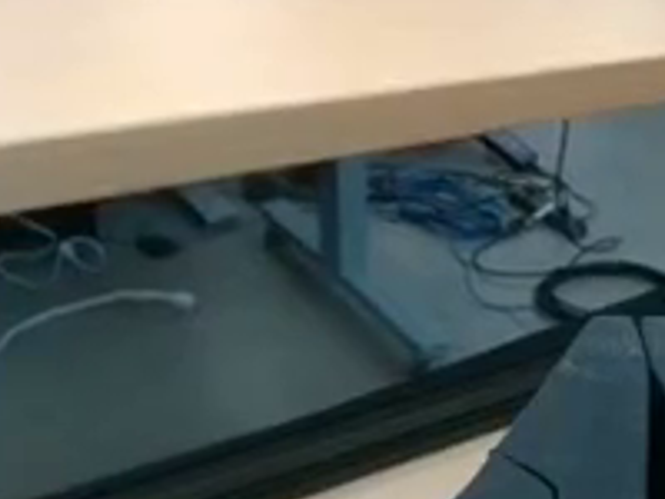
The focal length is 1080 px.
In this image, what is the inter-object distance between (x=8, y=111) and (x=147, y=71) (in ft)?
0.255

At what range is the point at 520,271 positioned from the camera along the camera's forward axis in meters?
2.233

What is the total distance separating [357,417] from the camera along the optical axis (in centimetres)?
42.9

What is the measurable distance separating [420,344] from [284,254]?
54.2cm

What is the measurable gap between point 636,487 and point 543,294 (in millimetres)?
2084

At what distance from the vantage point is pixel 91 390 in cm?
191.9

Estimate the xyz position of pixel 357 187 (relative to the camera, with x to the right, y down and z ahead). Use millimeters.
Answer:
(61, -131, 2311)

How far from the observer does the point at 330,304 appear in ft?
7.160

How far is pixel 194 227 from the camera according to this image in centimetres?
257.0

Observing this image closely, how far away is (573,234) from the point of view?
2410mm

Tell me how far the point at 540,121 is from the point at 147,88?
188 mm

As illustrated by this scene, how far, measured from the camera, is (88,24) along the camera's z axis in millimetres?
607

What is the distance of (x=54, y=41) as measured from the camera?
0.575 meters

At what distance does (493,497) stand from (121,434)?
5.829 feet

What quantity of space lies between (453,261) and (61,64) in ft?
5.930

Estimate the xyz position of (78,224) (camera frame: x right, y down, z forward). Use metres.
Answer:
(-0.555, -0.060, 2.585)

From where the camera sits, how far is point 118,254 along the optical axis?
243.9cm

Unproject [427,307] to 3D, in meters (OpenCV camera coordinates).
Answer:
(0.189, 0.112, 2.101)
